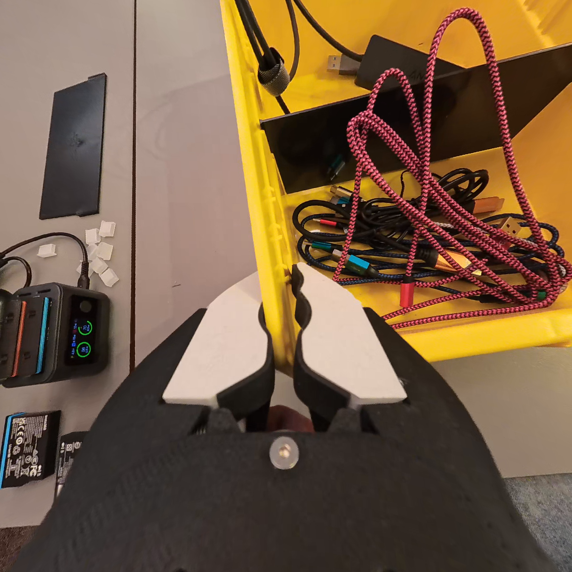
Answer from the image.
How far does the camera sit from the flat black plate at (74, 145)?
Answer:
About 0.285 m
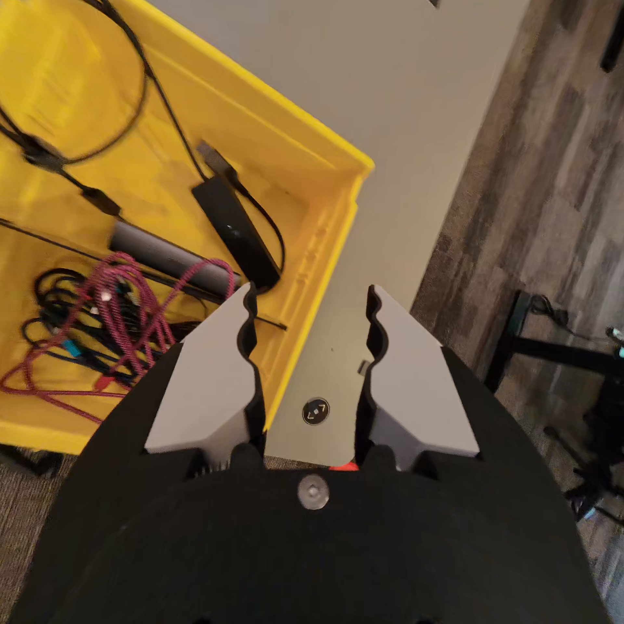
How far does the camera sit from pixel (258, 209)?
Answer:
About 0.267 m
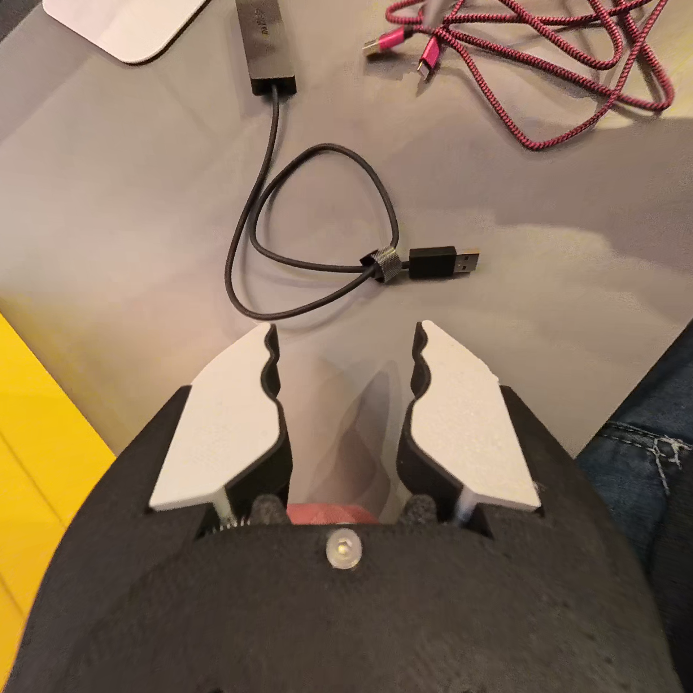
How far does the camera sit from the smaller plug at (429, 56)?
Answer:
About 0.188 m
